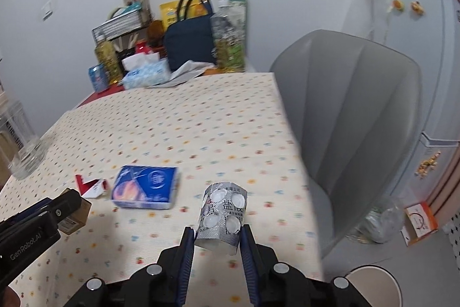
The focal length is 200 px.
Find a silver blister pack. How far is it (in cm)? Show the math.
Position in the image: (224, 217)
Edge pixels: (215, 250), (228, 182)
Size in the image = sqrt((228 - 215)**2 + (250 - 182)**2) = 69 px
True size ~ 4.5 cm
Distance from the camera = focal length * true size / size in the image = 200 * 4.5 / 69 = 13.0 cm
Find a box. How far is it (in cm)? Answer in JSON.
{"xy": [75, 215], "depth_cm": 15.2}
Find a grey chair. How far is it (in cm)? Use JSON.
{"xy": [351, 117], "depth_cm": 42.5}
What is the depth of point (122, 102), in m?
0.497
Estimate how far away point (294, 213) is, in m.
0.195
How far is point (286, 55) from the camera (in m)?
0.512
